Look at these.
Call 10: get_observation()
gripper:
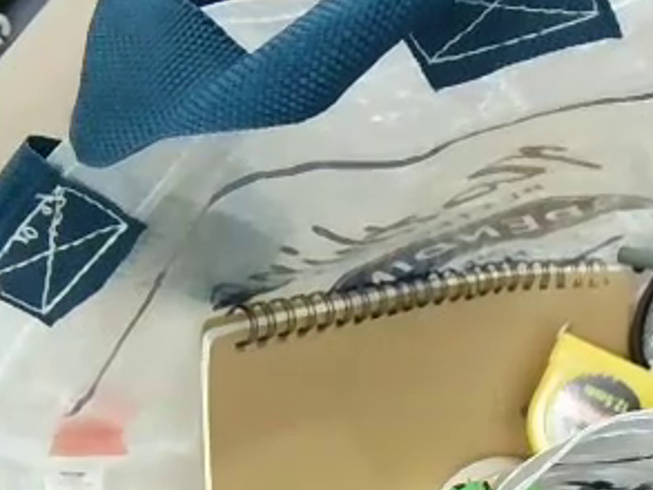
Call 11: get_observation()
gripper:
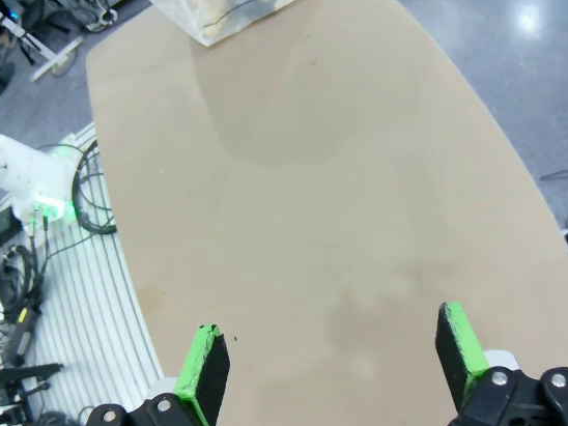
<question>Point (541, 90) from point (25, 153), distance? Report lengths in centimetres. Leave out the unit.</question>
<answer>184.3</answer>
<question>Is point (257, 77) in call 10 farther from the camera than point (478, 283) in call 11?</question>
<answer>No</answer>
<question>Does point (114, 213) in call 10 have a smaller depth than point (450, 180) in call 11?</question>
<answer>Yes</answer>
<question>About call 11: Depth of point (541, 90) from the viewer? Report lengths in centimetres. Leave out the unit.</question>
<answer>130.6</answer>
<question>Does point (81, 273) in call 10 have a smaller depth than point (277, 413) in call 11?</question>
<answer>Yes</answer>
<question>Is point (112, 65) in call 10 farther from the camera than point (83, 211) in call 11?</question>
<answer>No</answer>
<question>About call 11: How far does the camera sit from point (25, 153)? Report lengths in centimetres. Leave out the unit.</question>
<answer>68.4</answer>
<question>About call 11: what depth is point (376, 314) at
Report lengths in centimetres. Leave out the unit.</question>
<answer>45.0</answer>
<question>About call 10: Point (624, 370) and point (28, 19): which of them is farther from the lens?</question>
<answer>point (28, 19)</answer>
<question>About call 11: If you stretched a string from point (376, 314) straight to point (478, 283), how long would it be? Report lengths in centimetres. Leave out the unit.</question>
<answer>13.7</answer>
